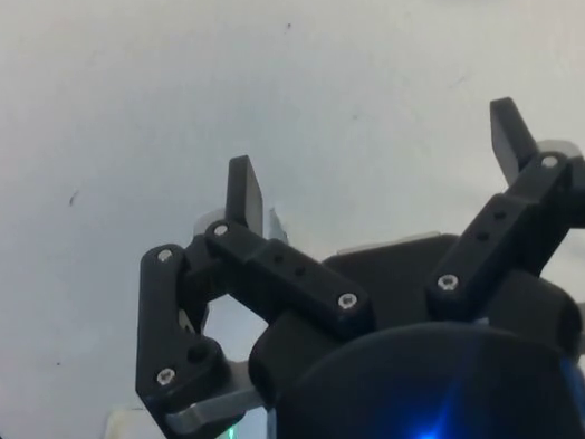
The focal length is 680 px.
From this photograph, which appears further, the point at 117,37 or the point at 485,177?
the point at 485,177

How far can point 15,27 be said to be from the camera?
43.9cm

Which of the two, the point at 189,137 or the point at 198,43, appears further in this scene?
the point at 189,137

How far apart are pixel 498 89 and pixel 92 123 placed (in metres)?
0.287

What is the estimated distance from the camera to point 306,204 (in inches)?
21.22

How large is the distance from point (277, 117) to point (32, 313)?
0.300 metres

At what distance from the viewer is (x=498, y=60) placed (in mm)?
466

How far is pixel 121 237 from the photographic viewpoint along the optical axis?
21.88 inches

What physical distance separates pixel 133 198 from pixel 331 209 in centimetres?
15.6

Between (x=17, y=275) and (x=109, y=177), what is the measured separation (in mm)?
141

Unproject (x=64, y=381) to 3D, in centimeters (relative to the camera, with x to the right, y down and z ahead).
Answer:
(-22.8, 16.2, 67.7)

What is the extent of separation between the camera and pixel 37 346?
0.642 metres

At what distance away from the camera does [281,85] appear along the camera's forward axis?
1.546ft

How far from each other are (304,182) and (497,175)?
0.488ft

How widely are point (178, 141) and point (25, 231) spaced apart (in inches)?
6.17

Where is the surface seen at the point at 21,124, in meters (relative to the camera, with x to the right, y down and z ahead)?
(-0.192, -0.067, 0.486)

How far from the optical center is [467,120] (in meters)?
0.495

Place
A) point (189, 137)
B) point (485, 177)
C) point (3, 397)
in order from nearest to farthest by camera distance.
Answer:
point (189, 137) < point (485, 177) < point (3, 397)

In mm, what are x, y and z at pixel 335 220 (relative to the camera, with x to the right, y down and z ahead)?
(35, 1, 550)

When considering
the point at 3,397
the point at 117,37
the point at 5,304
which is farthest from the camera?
the point at 3,397

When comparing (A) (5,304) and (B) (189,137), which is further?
(A) (5,304)

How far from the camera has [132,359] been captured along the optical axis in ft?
2.166

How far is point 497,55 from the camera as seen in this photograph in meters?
0.463
